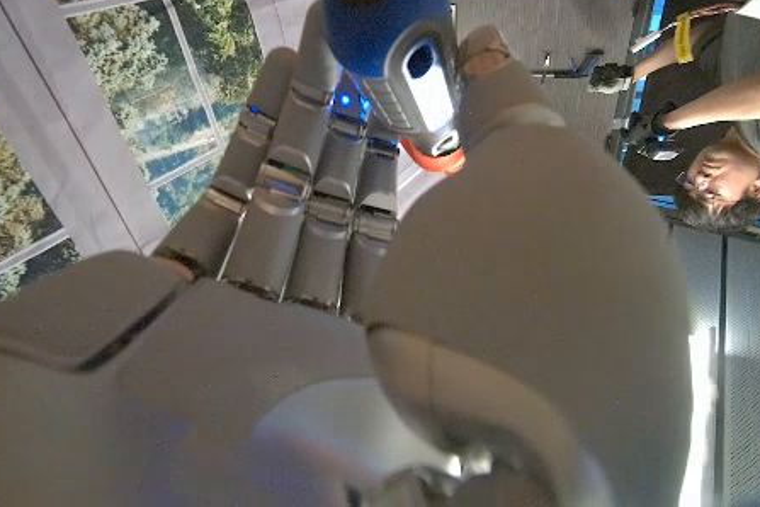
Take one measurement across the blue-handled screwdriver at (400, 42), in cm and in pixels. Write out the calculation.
Real size ≈ 3.1 cm
Endpoints: (330, 48), (454, 39)
Size in pixels = √((454 - 330)² + (48 - 39)²) = 124 px
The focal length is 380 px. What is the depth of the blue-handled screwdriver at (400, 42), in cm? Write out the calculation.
Distance = focal length · real size / size in pixels = 380 · 3.1 / 124 = 9.5 cm
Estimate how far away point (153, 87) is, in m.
0.48
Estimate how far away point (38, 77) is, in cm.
39.2
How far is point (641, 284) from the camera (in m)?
0.05
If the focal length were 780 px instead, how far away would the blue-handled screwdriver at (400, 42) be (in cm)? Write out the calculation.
Distance = focal length · real size / size in pixels = 780 · 3.1 / 124 = 19.5 cm
